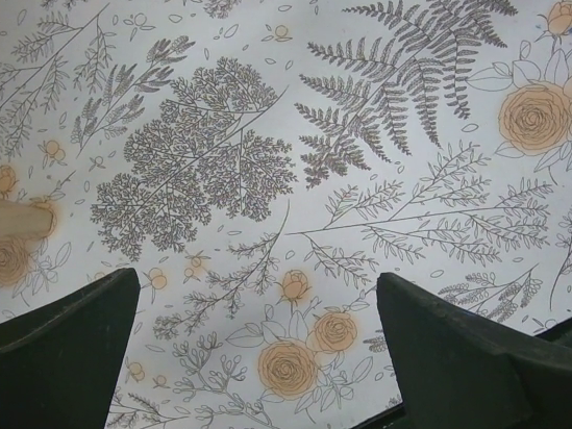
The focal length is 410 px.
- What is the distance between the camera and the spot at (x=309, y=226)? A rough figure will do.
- The distance from the camera to the spot at (x=309, y=226) is 26 cm.
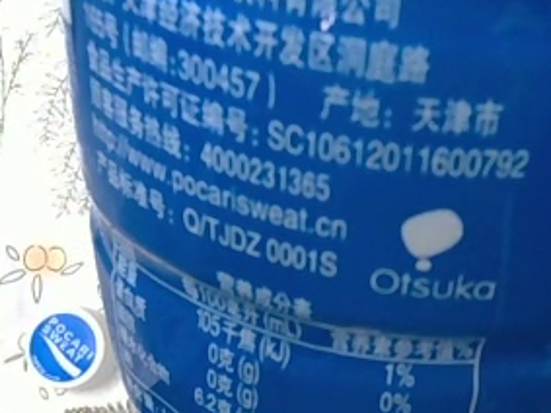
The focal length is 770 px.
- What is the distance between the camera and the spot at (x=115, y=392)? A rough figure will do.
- The distance from the camera to the spot at (x=115, y=392) is 28 cm.
